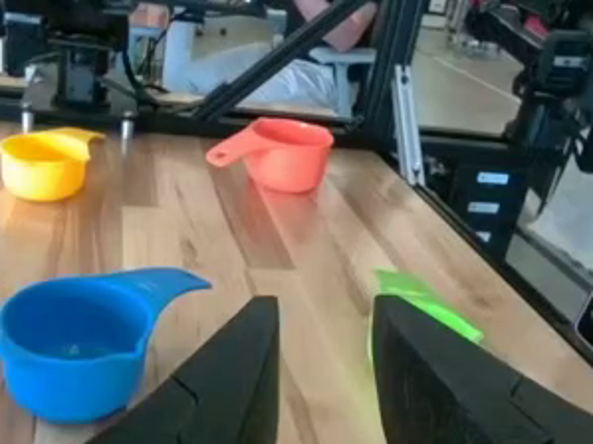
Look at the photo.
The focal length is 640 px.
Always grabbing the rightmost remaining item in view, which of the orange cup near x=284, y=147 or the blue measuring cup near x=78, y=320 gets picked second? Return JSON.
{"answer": "the blue measuring cup"}
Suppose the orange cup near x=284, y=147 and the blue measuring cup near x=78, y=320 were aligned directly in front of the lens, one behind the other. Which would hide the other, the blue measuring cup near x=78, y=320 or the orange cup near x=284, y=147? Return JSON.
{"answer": "the blue measuring cup"}
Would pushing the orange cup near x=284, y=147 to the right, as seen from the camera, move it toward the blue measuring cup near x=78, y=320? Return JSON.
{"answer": "no"}
